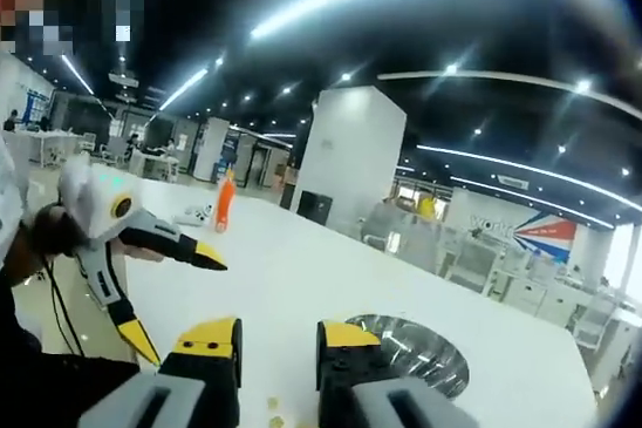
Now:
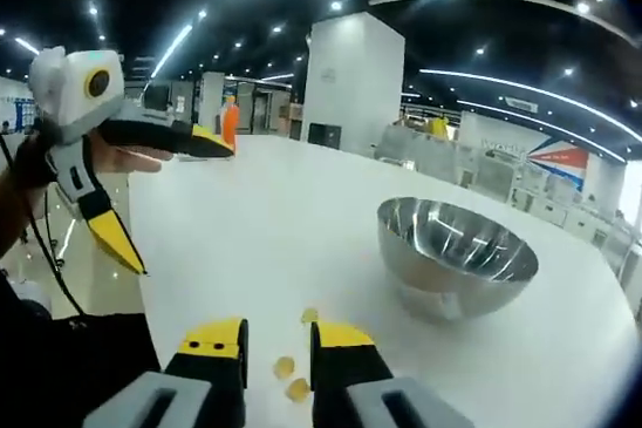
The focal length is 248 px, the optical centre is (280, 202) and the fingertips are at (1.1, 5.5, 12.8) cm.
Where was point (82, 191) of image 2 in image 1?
[110, 298]
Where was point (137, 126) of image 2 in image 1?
[150, 236]
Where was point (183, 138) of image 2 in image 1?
[187, 252]
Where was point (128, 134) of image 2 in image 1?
[141, 241]
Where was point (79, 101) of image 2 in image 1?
[105, 220]
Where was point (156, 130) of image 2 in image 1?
[165, 242]
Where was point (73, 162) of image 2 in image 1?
[99, 267]
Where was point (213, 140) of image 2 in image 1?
[212, 258]
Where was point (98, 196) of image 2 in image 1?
[124, 304]
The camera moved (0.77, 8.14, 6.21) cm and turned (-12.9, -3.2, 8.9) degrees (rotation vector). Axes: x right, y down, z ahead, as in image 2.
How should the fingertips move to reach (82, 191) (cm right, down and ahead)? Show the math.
Match in image 1: (110, 298)
Lens distortion: too large to triangulate
Depth by eye ≈ 13.3 cm
Right of the camera ≈ -13.9 cm
Down from the camera ≈ -0.7 cm
Offset = (right, down, depth) − fingertips = (-13.9, -0.7, 13.3) − (1.1, 5.5, 12.8) = (-15.0, -6.2, 0.5) cm
Is that point where the fingertips would close? no
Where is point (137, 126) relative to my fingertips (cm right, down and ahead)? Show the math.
Match in image 1: (150, 236)
Lens distortion: too large to triangulate
Depth by eye ≈ 20.5 cm
Right of the camera ≈ -13.9 cm
Down from the camera ≈ -7.4 cm
Offset = (right, down, depth) − fingertips = (-13.9, -7.4, 20.5) − (1.1, 5.5, 12.8) = (-15.0, -12.9, 7.7) cm
Is that point where the fingertips would close? no
